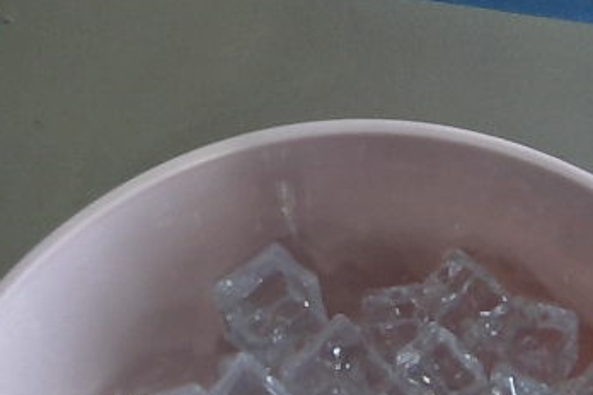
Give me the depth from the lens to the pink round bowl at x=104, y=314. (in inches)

7.8

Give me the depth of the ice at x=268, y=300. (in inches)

8.7

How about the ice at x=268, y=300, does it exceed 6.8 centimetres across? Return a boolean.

False

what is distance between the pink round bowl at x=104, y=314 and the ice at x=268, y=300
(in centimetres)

4.5

